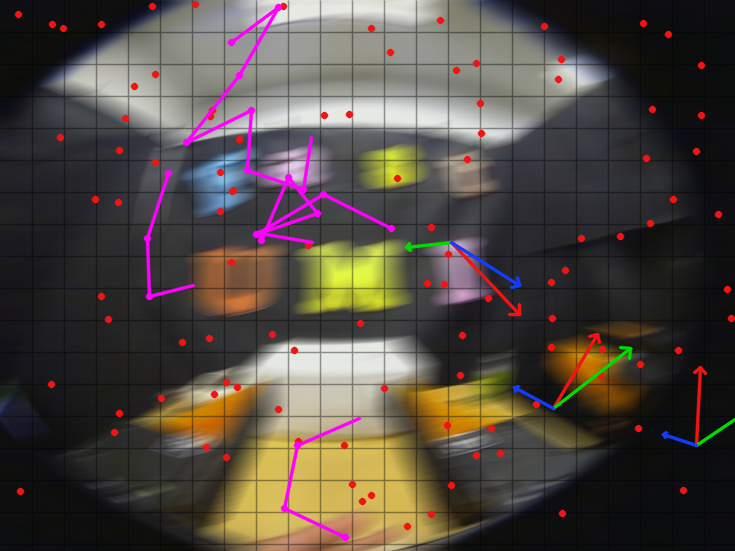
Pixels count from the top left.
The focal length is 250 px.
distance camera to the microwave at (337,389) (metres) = 0.466
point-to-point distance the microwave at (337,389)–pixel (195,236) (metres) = 0.870
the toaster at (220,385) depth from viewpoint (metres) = 0.468
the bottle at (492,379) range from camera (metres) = 0.588
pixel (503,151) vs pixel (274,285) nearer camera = pixel (274,285)
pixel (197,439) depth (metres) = 0.053
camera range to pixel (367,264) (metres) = 0.968
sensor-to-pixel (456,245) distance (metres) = 0.971
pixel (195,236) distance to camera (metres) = 0.821
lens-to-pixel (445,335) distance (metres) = 0.945
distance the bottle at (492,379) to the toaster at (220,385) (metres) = 0.740
